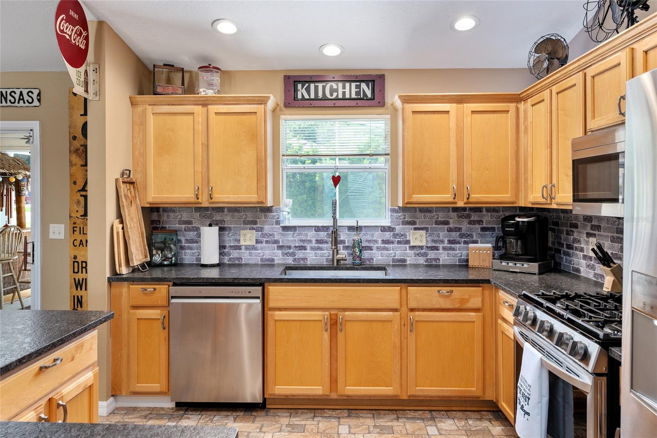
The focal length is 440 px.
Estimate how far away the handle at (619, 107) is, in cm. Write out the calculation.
Endpoints: (622, 94), (622, 116)
Physical size ≈ 10.0 cm
Size in the image = 116 - 94 = 22 px
Distance from the camera = focal length × physical size / size in the image = 440 × 10.0 / 22 = 200.0 cm
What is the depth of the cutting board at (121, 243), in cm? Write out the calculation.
Endpoints: (114, 221), (125, 274)
Physical size ≈ 38.2 cm
Size in the image = √((125 - 114)² + (274 - 221)²) = 54 px
Distance from the camera = focal length × physical size / size in the image = 440 × 38.2 / 54 = 311.3 cm
